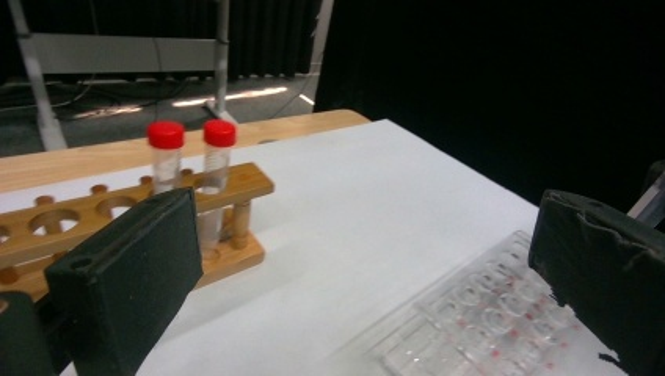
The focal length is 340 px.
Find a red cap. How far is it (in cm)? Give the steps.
Location: (218, 129)
Opposite edges: (204, 133), (234, 133)
Size in pixels = 234 - 204 = 30 px
True size ≈ 1.8 cm
Depth = focal length · true size / size in pixels = 340 · 1.8 / 30 = 20.4 cm
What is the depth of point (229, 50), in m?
2.181
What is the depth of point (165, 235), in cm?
7.5
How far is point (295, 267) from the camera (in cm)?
31.2
